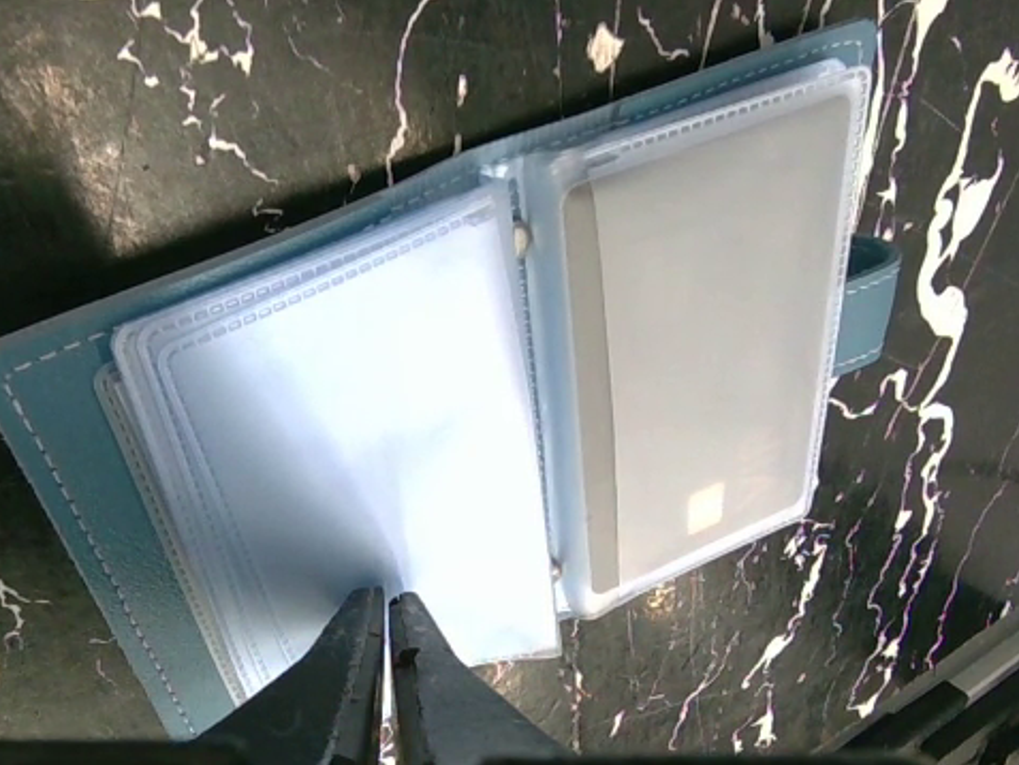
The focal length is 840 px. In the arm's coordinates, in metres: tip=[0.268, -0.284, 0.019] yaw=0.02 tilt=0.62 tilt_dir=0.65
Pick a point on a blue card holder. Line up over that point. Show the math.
Blue card holder: pixel (45, 379)
Spot straight below the gripper: (361, 583)
Offset right in the picture ≈ -0.048 m
Offset up in the picture ≈ 0.051 m
Picture right, in the arm's axes = (cos(yaw), sin(yaw)) = (cos(0.02), sin(0.02)) = (1.000, 0.020)
Picture up, in the arm's axes = (-sin(yaw), cos(yaw)) = (-0.020, 1.000)
Move = offset right × picture right + offset up × picture up = -0.048 × (1.000, 0.020) + 0.051 × (-0.020, 1.000) = (-0.049, 0.050) m
Goal = tip + move = (0.268, -0.284) + (-0.049, 0.050) = (0.219, -0.234) m
Distance to move = √((-0.049)² + 0.050²) = 0.070 m
Lined up already (within 0.02 m)? 0.070 ≥ 0.02, so no
